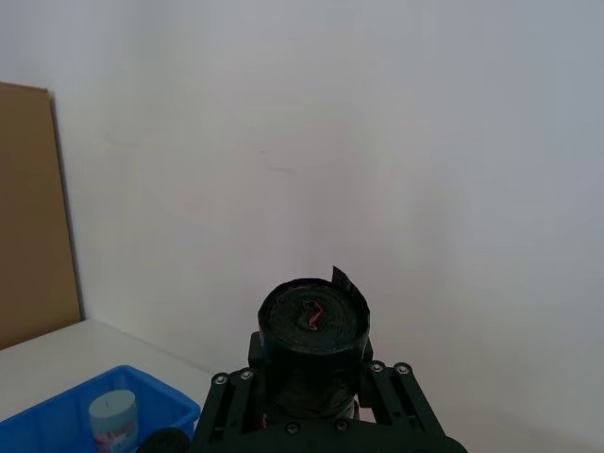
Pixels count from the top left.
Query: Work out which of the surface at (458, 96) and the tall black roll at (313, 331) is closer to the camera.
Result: The tall black roll at (313, 331) is nearer the lens.
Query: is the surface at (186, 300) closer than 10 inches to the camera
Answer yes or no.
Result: No.
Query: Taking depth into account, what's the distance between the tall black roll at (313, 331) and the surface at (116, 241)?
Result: About 27.3 inches.
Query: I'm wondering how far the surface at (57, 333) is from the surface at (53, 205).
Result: The distance is about 10.6 inches.
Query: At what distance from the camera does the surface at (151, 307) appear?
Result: I'd say 27.6 inches.
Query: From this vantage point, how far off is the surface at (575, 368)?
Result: The camera is 13.0 inches from the surface at (575, 368).
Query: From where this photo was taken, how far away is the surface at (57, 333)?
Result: Estimated at 30.3 inches.
